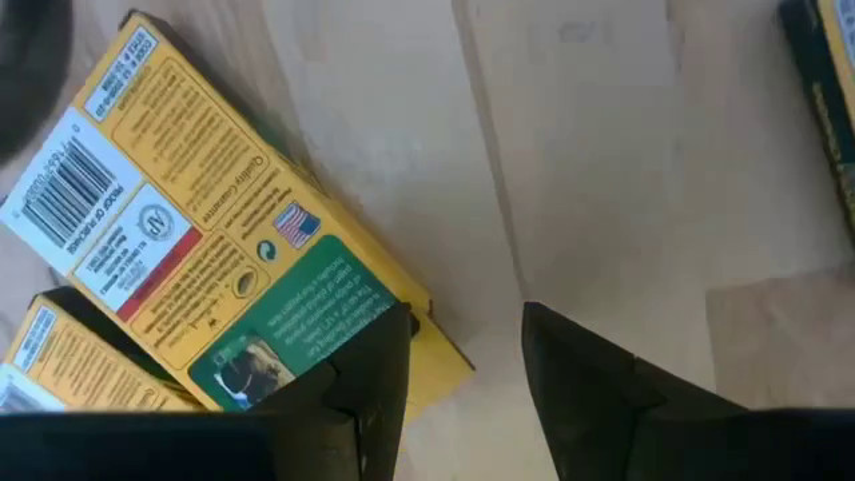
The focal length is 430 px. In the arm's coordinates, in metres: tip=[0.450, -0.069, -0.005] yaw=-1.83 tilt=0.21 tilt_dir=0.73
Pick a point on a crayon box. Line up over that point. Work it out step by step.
Crayon box: at (214, 289)
Where the gripper would land: (471, 315)
Error right in the picture ≈ -0.062 m
Error up in the picture ≈ 0.010 m
Picture right, in the arm's axes = (cos(yaw), sin(yaw)) = (cos(-1.83), sin(-1.83)) = (-0.256, -0.967)
Picture up, in the arm's axes = (-sin(yaw), cos(yaw)) = (0.967, -0.256)
Move = error right * picture right + error up * picture up = -0.062 * (-0.256, -0.967) + 0.010 * (0.967, -0.256) = (0.026, 0.057) m
Goal = tip + move = (0.450, -0.069) + (0.026, 0.057) = (0.476, -0.012) m
Distance to move = sqrt(0.026^2 + 0.057^2) = 0.063 m
Lined up before moving (within 0.02 m)? 0.063 >= 0.02, so no
